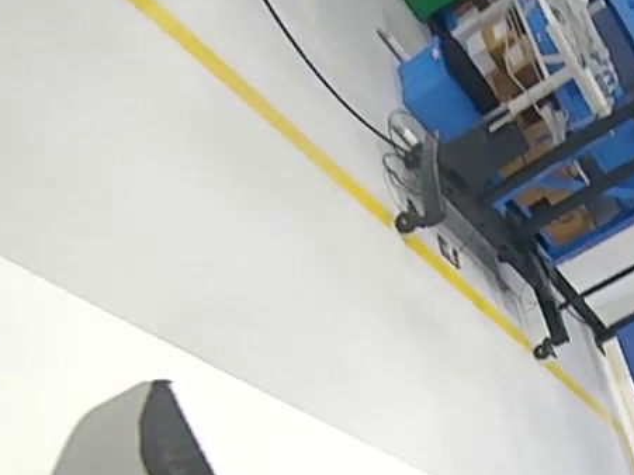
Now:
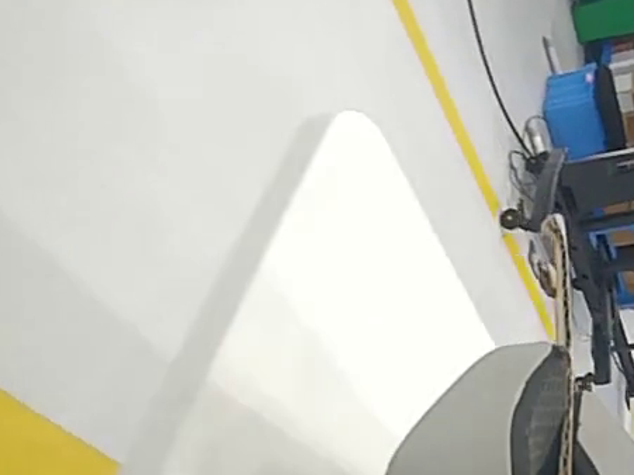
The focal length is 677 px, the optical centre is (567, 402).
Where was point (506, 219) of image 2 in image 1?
[402, 224]
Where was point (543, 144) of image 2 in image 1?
[414, 135]
